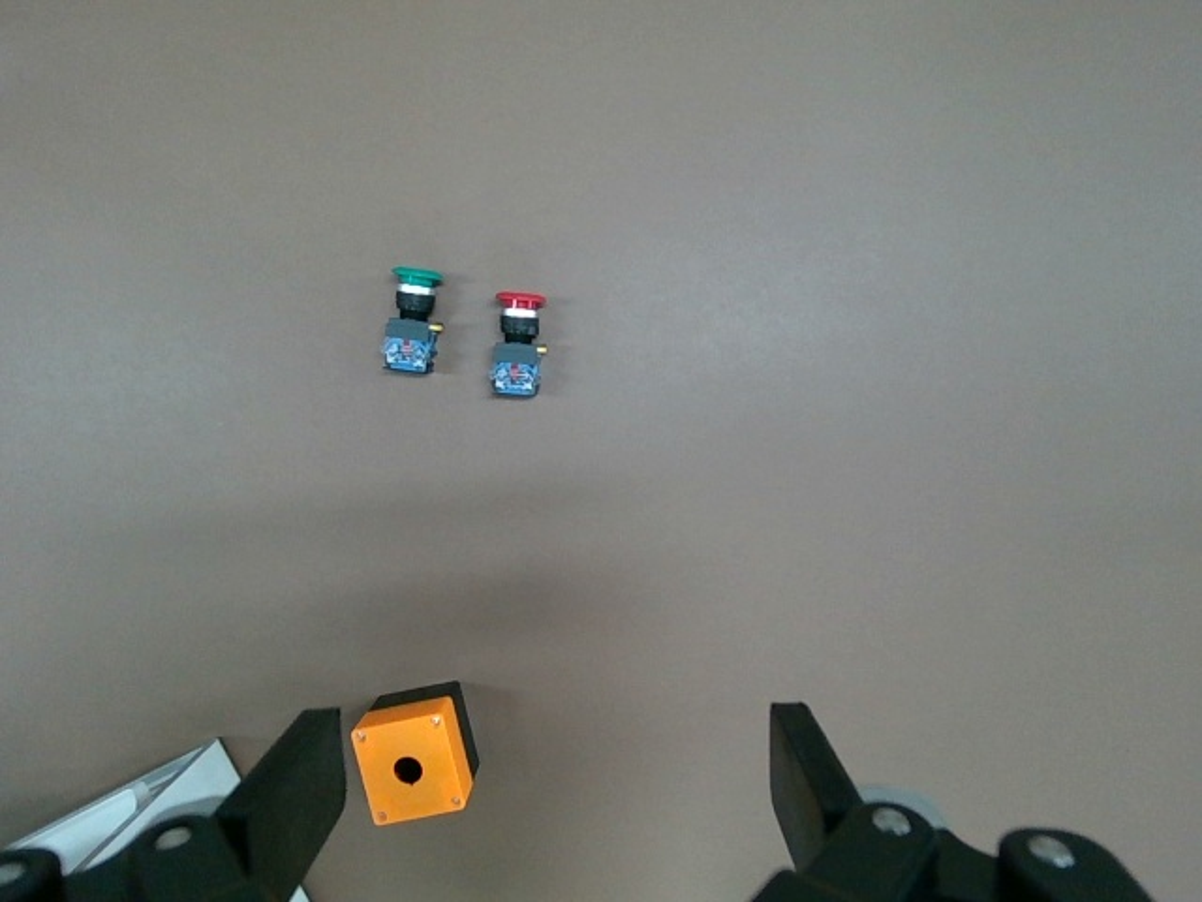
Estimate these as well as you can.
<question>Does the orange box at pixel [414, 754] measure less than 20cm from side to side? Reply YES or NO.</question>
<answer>YES</answer>
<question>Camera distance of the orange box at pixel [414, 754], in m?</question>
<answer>0.548m</answer>
